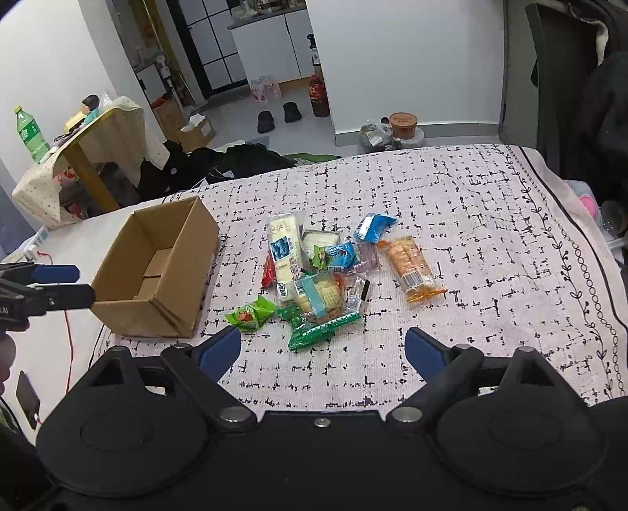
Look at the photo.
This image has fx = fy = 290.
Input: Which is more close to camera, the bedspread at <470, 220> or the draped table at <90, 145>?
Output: bedspread
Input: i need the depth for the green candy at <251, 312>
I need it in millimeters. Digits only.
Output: 352
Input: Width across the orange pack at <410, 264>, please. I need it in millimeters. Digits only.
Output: 41
